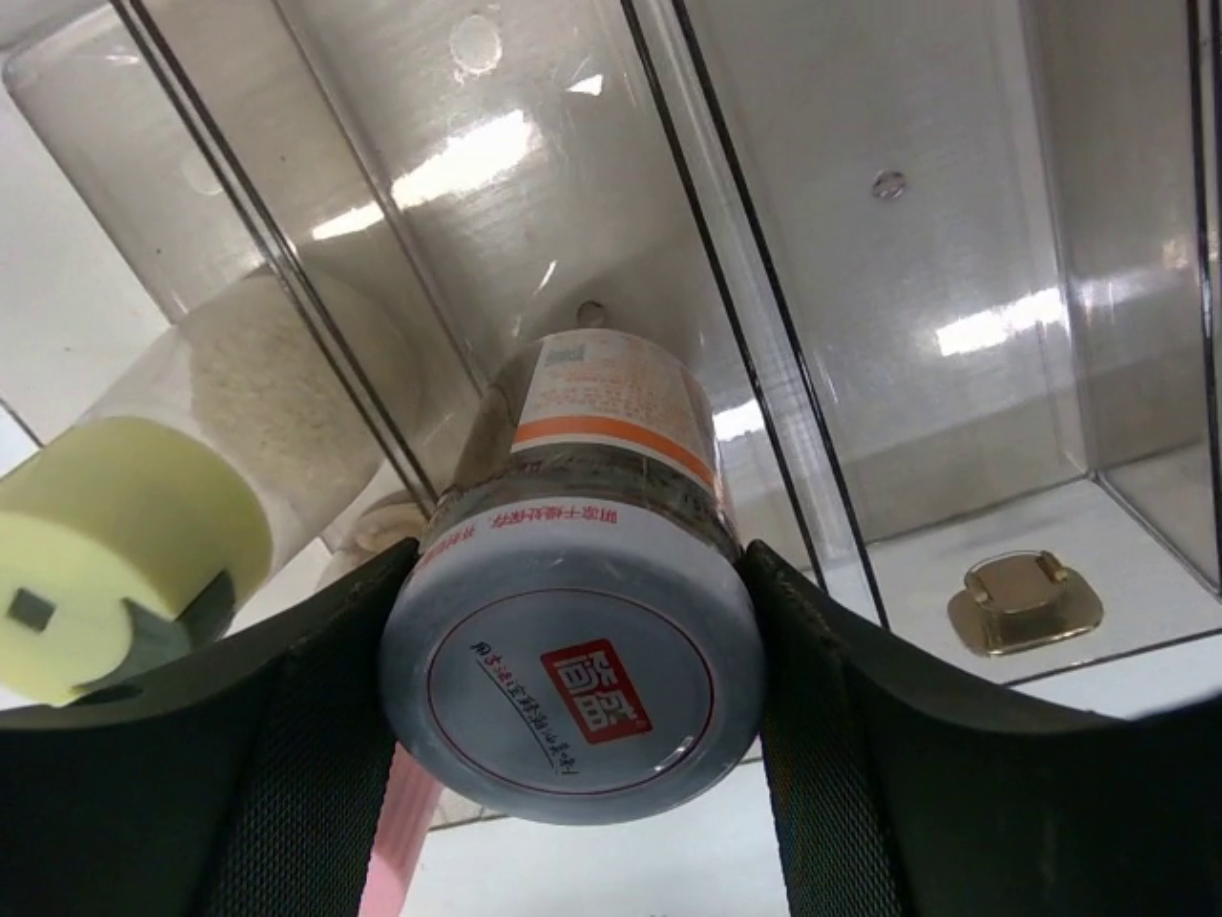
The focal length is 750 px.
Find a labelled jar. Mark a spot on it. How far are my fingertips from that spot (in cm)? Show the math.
Where the fingertips would meet: at (580, 549), depth ~ 14.9 cm
Labelled jar: at (575, 654), depth ~ 11.3 cm
Ahead = object depth - fingertip depth = 11.3 - 14.9 = -3.6 cm
Right of the fingertips ~ 0.1 cm
Down from the fingertips ~ 1.2 cm
Distance = sqrt(ahead**2 + right**2 + down**2) = sqrt((-3.6)**2 + 0.1**2 + 1.2**2) = 3.8 cm
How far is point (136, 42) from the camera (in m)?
0.176
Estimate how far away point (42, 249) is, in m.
0.205
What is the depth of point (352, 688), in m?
0.107
